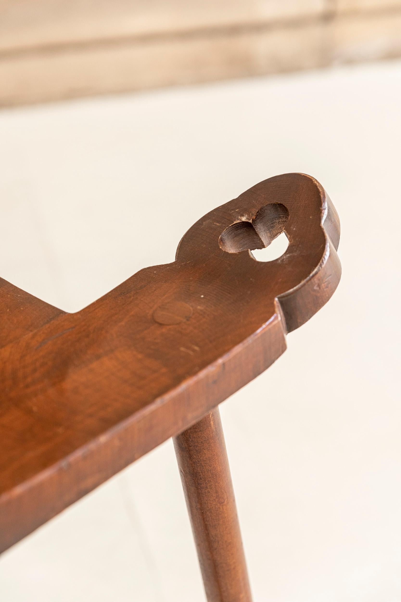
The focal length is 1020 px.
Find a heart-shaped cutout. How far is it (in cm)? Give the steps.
Location: (255, 230)
Opposite edges: (220, 248), (288, 212)
Span in the image = √((288 - 220)² + (248 - 212)²) = 77 px
Physical span ≈ 3.9 cm
Distance = focal length × physical span / span in the image = 1020 × 3.9 / 77 = 51.7 cm
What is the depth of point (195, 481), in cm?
54.8
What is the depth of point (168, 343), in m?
0.446
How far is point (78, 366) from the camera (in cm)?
44.3
